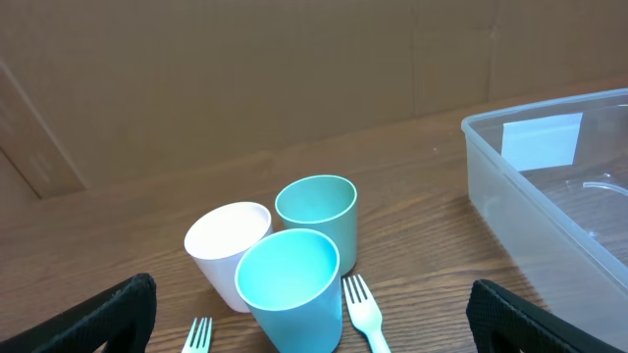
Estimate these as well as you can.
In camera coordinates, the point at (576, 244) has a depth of 195 millimetres.
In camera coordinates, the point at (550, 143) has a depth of 343 millimetres.
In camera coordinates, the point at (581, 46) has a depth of 580 millimetres.
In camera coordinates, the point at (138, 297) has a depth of 86 millimetres.
